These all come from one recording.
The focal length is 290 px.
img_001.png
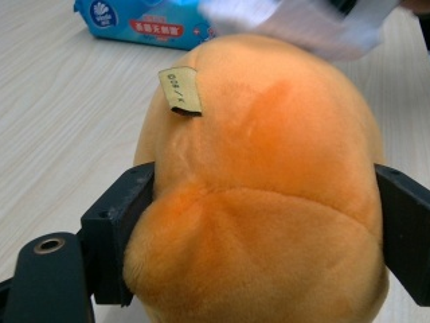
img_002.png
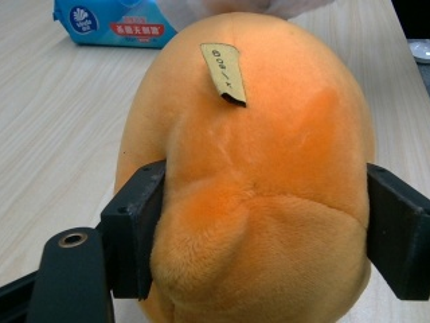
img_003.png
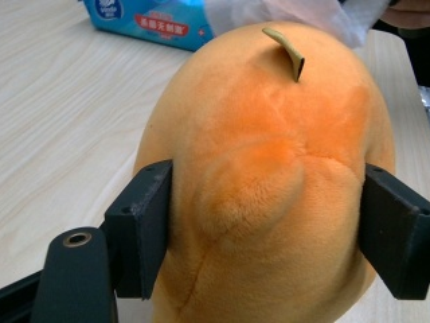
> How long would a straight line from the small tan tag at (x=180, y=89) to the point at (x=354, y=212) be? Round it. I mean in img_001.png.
Around 6 cm.
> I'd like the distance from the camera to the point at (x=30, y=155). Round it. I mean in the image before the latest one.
The point at (x=30, y=155) sits about 23 cm away.
